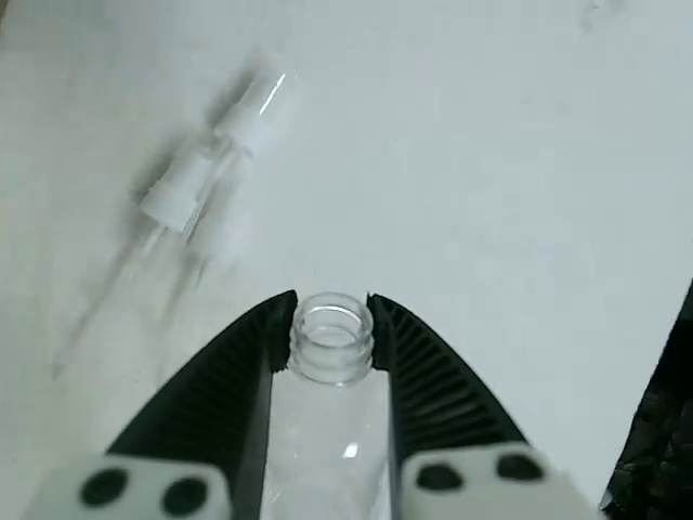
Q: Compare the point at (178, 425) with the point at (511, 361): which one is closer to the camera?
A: The point at (178, 425).
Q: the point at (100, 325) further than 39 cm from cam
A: No.
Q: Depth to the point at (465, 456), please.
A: 8.4 cm.
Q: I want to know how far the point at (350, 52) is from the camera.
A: 26.7 cm.
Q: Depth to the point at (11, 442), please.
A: 23.0 cm.
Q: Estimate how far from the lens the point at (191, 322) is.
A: 25.3 cm.
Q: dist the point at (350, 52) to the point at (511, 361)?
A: 22.2 cm.
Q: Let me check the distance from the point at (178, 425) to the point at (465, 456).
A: 5.2 cm.
